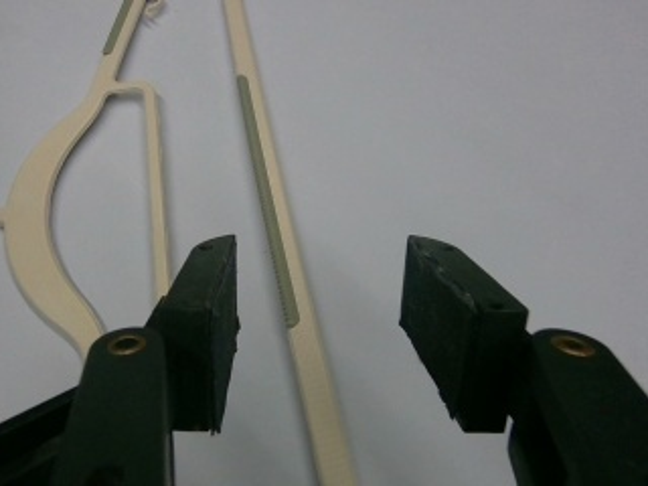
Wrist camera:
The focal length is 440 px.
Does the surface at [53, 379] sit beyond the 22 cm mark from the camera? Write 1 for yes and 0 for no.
0
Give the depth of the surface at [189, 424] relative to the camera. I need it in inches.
approx. 2.9 in
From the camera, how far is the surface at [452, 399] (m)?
approx. 0.081 m
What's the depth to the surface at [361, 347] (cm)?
approx. 18.8 cm
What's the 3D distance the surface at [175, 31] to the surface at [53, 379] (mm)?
approx. 219 mm
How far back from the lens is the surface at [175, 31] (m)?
approx. 0.272 m
